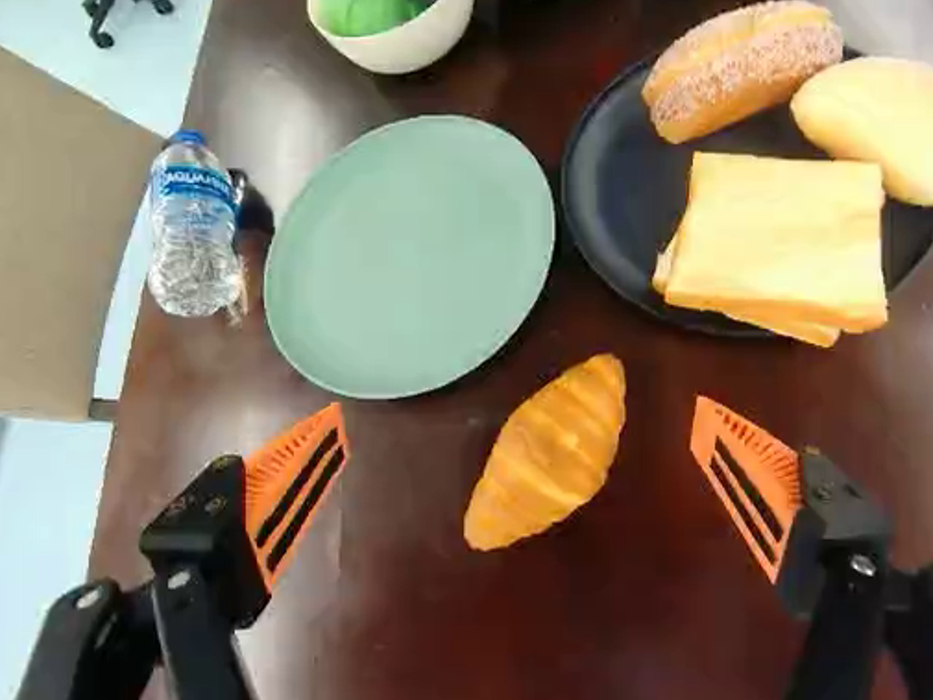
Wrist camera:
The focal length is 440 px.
Someone directly in front of the camera, looking back at it, wants to face the sandwich. Should they turn right or left?
Answer:
left
If the robot collected items in top-down order as shown in the photo, which of the sugared bun or the sandwich would be collected earlier?
Answer:
the sugared bun
Tap the golden croissant on its left side, camera view. Does the golden croissant end up closer or farther, relative to the smooth roll?
Answer:
closer
